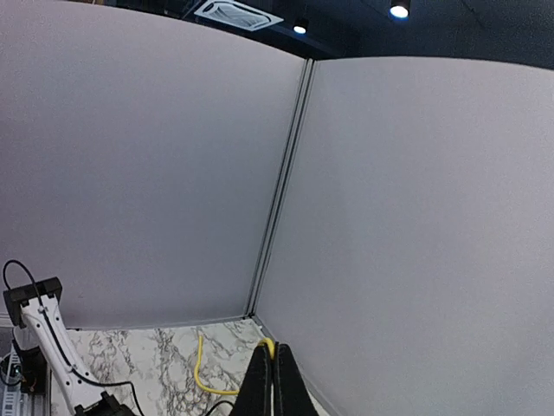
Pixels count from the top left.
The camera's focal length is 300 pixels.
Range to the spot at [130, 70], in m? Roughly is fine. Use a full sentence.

The spot at [130, 70] has a depth from the camera of 0.66 meters.

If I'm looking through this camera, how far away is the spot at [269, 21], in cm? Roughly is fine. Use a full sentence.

The camera is separated from the spot at [269, 21] by 325 centimeters.

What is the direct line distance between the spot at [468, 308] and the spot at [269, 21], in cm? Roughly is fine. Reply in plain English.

Straight-line distance, the spot at [468, 308] to the spot at [269, 21]: 376 centimeters.

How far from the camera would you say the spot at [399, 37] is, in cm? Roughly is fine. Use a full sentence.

The distance between the lens and the spot at [399, 37] is 308 centimeters.

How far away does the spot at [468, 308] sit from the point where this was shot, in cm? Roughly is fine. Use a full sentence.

From the lens, the spot at [468, 308] is about 46 centimeters away.

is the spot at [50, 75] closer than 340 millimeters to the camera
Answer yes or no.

No.

